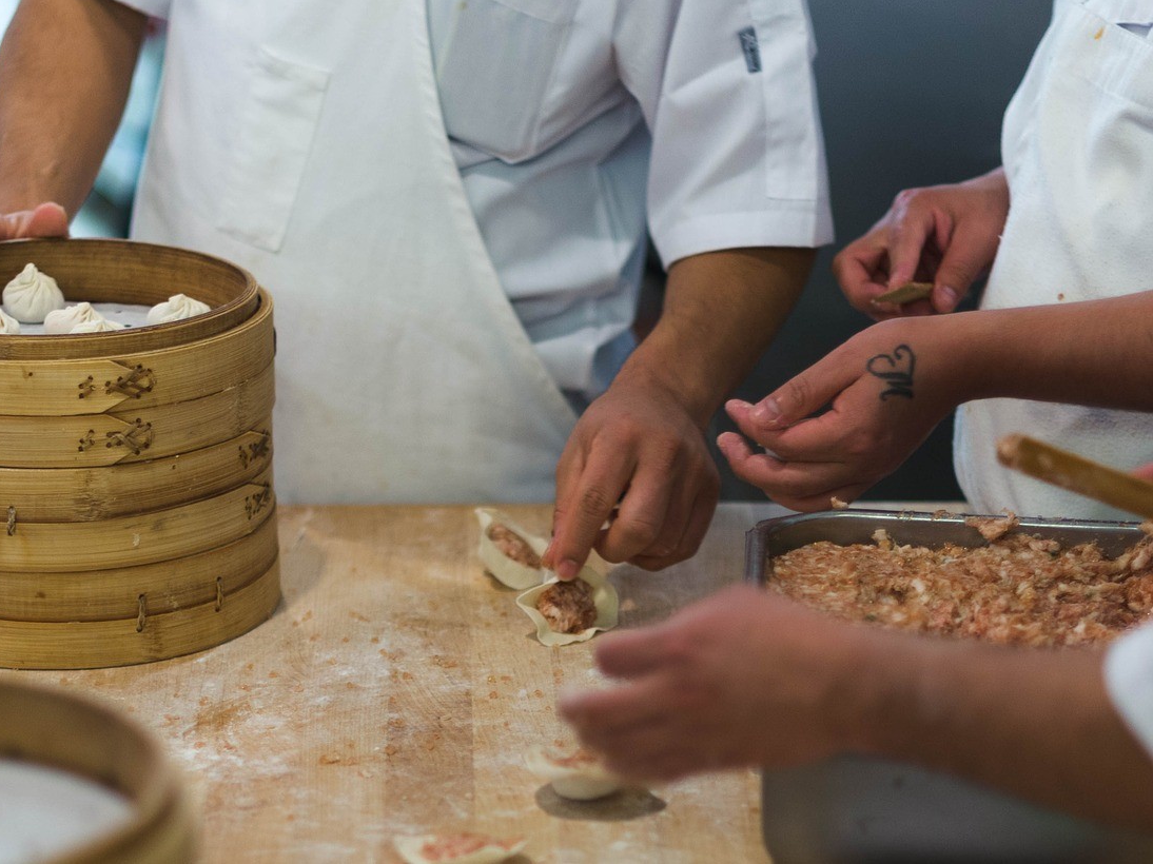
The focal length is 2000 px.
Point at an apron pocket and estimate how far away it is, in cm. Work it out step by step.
Pixel: (272, 148)
Edges: (251, 242), (289, 61)
Apparent span = sqrt((289 - 251)**2 + (242 - 61)**2) = 185 px
True span ~ 14.2 cm
Depth = focal length * true span / apparent span = 2000 * 14.2 / 185 = 153.5 cm
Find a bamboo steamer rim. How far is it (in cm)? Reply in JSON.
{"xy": [74, 280], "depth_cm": 140.0}
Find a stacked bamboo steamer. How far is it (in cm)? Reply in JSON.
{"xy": [64, 463], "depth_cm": 121.8}
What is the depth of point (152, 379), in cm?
121.9
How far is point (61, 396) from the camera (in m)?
1.203
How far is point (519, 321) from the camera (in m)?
1.561
